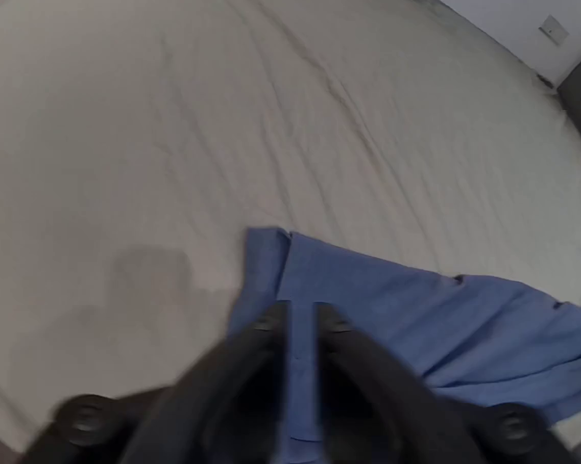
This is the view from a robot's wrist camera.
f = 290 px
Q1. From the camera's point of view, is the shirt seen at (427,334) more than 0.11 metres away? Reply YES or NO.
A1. YES.

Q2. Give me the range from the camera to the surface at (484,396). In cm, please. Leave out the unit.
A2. 18.7

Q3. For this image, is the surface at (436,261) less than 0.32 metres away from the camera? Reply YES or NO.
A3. YES.

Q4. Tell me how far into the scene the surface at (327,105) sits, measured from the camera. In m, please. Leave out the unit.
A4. 0.270

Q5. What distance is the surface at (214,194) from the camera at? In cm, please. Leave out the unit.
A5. 19.6

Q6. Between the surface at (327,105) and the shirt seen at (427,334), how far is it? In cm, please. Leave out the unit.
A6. 22.9

